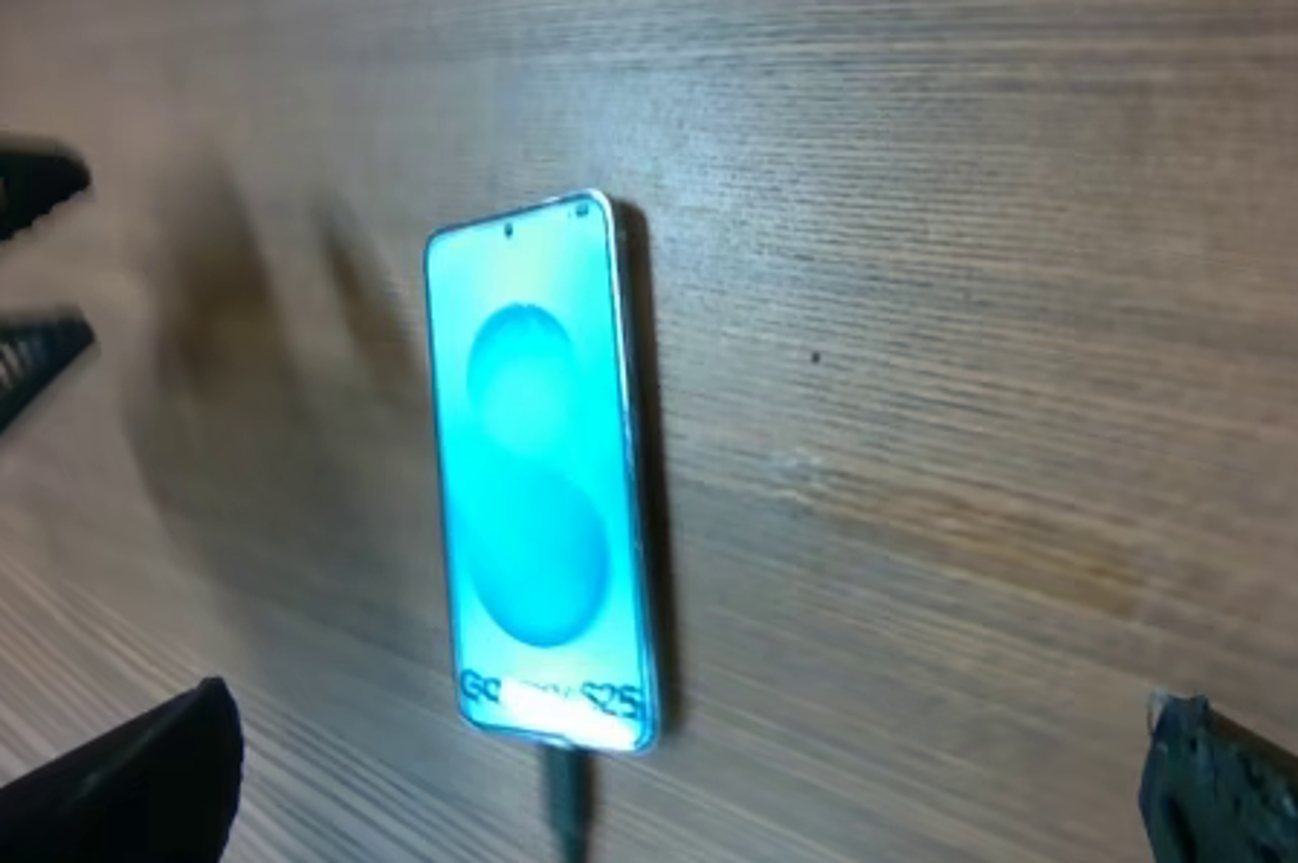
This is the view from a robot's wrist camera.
[INFO] length of the phone at [525, 267] (cm): 14.3
